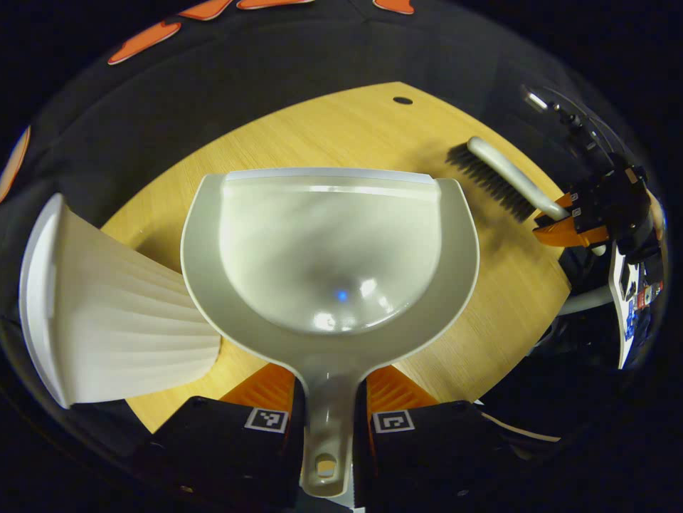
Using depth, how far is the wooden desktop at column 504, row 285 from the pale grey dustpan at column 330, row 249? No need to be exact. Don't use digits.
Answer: twenty-five centimetres
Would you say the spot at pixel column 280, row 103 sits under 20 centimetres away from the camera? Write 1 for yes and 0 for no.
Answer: 0
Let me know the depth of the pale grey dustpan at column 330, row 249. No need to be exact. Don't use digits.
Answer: fifteen centimetres
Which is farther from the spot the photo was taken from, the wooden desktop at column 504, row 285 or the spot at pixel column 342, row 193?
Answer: the wooden desktop at column 504, row 285
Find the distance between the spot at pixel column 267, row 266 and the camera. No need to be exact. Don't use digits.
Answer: fifteen centimetres
